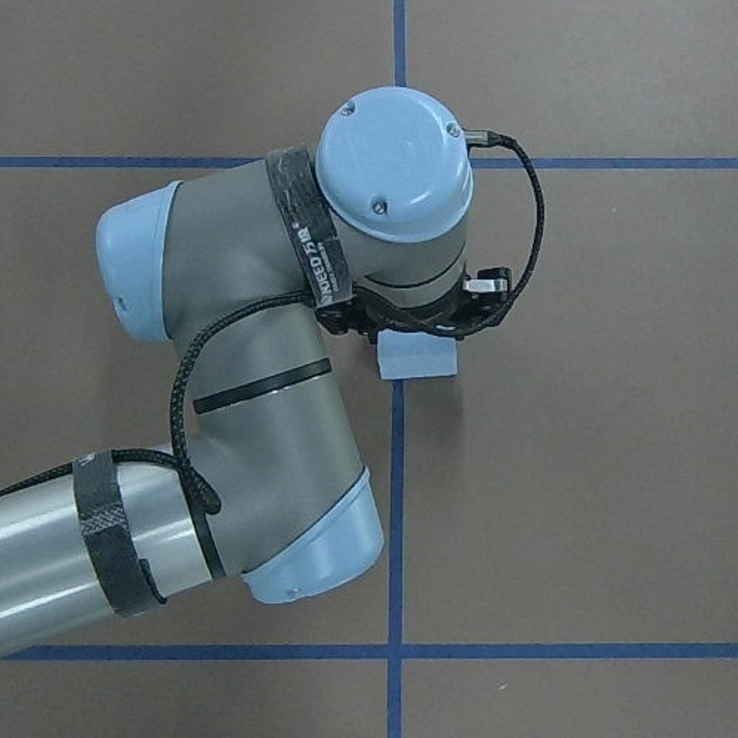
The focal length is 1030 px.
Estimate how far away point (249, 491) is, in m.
0.504
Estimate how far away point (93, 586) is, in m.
0.492
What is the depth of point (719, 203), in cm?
89.1
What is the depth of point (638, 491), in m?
0.799
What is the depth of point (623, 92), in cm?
93.0
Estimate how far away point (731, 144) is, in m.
0.908
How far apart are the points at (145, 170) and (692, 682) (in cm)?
60.3
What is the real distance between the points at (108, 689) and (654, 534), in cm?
41.8
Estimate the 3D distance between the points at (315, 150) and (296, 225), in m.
0.040
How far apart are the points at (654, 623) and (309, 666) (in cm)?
25.6
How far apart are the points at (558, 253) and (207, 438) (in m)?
0.419
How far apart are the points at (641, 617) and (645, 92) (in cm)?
45.2
